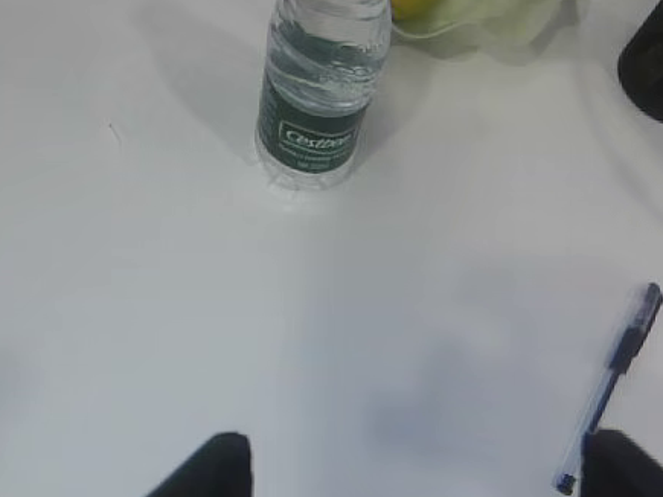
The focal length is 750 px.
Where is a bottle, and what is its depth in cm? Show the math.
Position in the image: (331, 22)
Opposite edges: (267, 58), (380, 72)
Apparent size = sqrt((380 - 267)^2 + (72 - 58)^2) = 114 px
Real size: about 5.5 cm
Distance = focal length * real size / apparent size = 750 * 5.5 / 114 = 36.2 cm
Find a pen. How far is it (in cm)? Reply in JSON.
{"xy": [633, 339], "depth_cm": 45.3}
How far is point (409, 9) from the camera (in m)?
0.472
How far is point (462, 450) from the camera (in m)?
0.407
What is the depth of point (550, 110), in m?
0.518
